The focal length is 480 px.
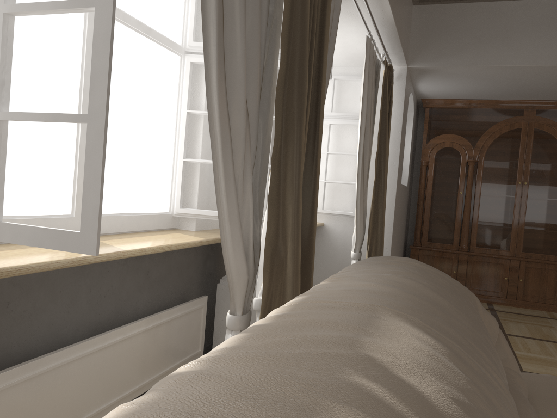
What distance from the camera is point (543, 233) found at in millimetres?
5338

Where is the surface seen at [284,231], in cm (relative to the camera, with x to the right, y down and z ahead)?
(2, 8, 169)

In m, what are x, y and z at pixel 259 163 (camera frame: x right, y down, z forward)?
(-0.07, -0.17, 1.76)

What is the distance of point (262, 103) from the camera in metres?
1.75

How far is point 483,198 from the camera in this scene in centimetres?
553

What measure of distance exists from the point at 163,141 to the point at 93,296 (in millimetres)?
1046

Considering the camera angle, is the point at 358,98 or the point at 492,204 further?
the point at 492,204

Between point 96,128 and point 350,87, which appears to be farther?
point 350,87

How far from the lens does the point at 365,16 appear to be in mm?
3275

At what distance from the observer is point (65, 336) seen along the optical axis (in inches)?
73.7

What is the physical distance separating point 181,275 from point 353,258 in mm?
1746

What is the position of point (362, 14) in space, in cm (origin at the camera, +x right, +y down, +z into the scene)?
(54, -124, 308)

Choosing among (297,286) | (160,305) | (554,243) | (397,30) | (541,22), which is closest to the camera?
(297,286)

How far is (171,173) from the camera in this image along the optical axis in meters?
2.71

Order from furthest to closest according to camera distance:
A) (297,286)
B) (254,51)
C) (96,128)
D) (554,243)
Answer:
(554,243), (297,286), (254,51), (96,128)

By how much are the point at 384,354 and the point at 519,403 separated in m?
0.72

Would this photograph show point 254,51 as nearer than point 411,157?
Yes

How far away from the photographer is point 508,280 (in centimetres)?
541

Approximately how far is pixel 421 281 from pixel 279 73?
86 cm

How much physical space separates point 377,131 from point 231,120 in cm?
325

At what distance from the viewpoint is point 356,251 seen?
3.99 metres

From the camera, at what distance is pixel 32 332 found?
1.72 m

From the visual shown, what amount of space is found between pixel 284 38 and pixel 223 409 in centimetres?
146
